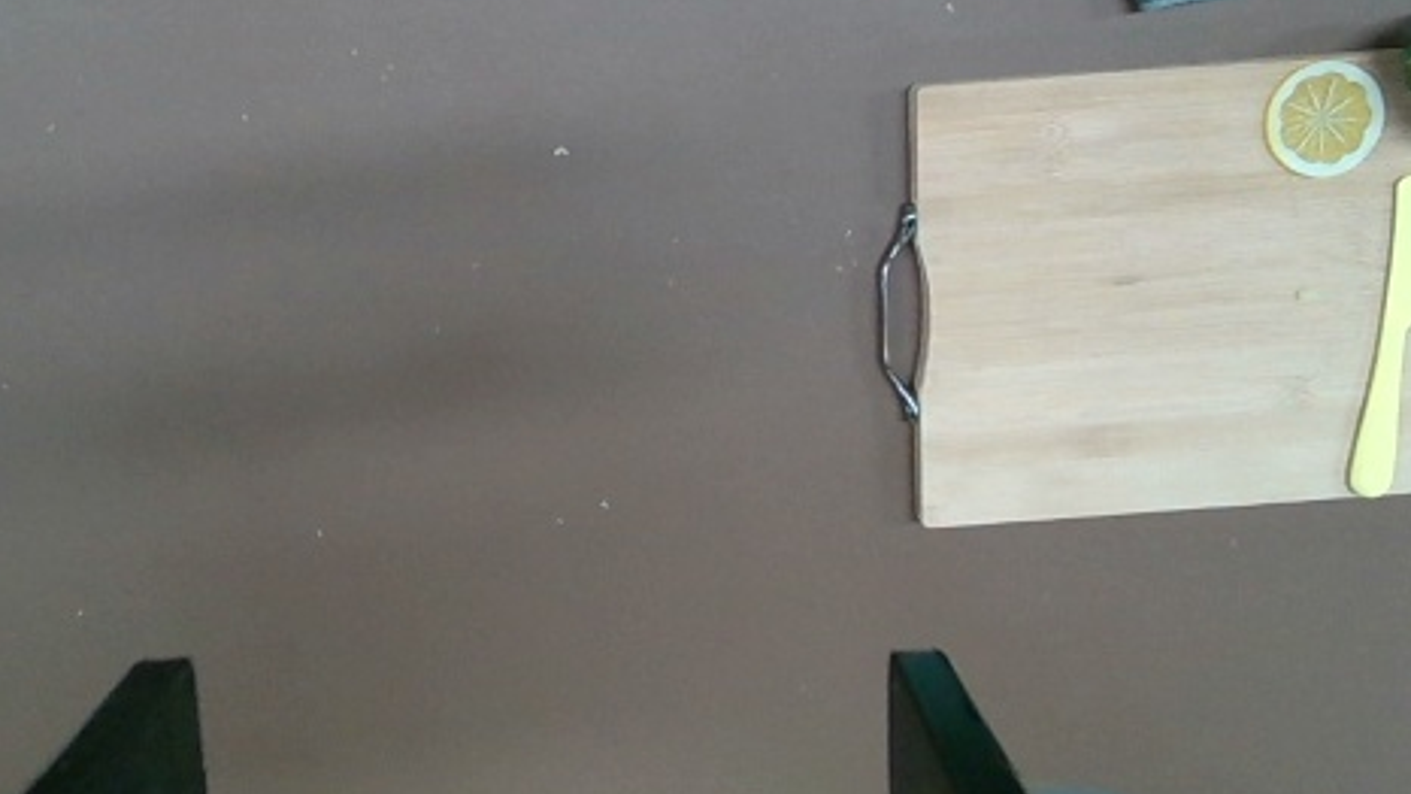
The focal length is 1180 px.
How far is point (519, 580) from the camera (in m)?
0.646
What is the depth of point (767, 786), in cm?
67.6
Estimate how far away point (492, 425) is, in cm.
62.5
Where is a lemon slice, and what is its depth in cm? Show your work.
Location: (1327, 107)
Edge pixels: (1267, 119), (1382, 119)
Apparent span = 1382 − 1267 = 115 px
Real span ≈ 5.8 cm
Distance from the camera = focal length × real span ÷ apparent span = 1180 × 5.8 ÷ 115 = 59.5 cm
